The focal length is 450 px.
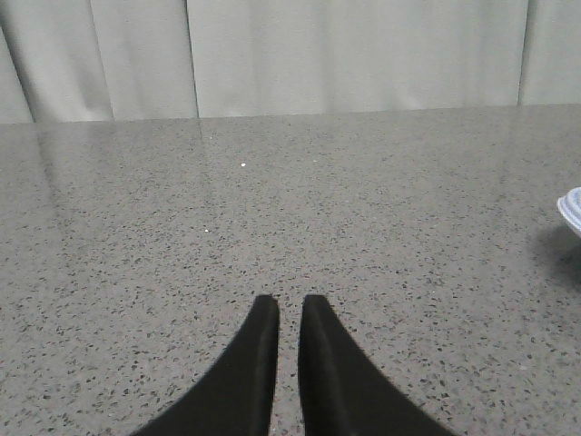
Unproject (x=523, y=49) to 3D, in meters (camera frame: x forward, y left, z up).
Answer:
(0.584, -0.300, 0.194)

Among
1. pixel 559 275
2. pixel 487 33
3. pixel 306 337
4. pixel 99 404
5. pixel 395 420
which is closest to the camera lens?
pixel 395 420

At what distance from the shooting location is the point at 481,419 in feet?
0.586

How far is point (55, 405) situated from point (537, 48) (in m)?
0.637

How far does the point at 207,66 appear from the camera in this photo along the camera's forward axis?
597mm

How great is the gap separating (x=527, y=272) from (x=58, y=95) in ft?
2.038

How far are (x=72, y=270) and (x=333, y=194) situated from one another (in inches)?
7.99

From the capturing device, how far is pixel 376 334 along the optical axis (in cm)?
22.4

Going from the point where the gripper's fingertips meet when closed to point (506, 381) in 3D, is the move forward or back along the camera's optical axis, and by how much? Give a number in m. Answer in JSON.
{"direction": "forward", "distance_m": 0.078}

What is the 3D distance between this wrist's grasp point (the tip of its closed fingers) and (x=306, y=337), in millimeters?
22

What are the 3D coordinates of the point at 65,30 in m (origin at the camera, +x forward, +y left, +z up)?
(0.591, 0.295, 0.221)

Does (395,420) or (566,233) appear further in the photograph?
(566,233)

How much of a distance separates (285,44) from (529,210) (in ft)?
1.227

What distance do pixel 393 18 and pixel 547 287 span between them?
1.423 ft

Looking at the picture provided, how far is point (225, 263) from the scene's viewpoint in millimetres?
288

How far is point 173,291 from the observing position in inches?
10.43

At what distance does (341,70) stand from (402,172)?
256 mm

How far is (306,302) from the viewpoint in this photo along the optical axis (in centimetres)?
10.8

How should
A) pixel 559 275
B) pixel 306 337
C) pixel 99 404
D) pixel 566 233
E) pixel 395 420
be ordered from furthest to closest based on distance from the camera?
1. pixel 566 233
2. pixel 559 275
3. pixel 99 404
4. pixel 306 337
5. pixel 395 420

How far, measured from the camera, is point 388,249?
294mm

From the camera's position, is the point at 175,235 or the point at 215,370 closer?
the point at 215,370

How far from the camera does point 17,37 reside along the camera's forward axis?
1.991ft

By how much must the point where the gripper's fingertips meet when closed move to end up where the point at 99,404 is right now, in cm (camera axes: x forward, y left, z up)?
(7.8, 8.2, -5.5)

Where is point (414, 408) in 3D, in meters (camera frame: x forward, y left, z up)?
(0.069, -0.019, -0.032)

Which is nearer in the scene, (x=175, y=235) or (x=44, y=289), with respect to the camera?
(x=44, y=289)

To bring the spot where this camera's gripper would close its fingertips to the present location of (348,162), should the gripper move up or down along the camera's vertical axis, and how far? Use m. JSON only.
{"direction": "up", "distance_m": 0.071}

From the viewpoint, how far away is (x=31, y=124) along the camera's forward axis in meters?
0.638
